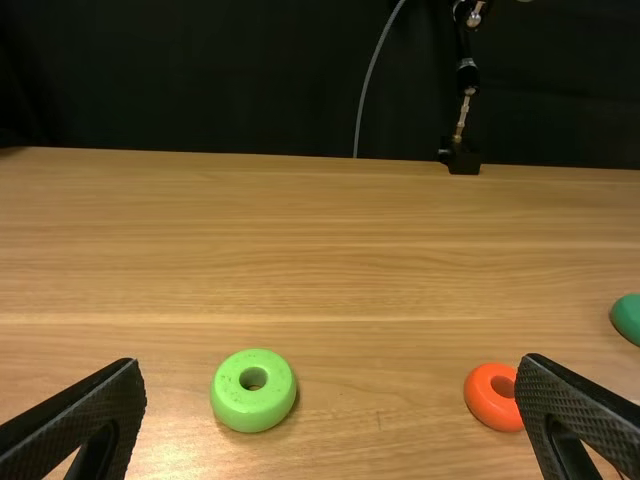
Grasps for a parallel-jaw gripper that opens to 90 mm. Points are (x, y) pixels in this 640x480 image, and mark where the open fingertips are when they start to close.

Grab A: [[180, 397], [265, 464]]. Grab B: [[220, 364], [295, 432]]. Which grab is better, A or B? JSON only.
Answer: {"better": "B", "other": "slips"}

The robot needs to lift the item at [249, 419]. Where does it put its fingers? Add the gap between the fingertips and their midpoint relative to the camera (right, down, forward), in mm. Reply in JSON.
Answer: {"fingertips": [[192, 403], [312, 390]], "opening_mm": 74, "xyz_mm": [-43, 99, 243]}

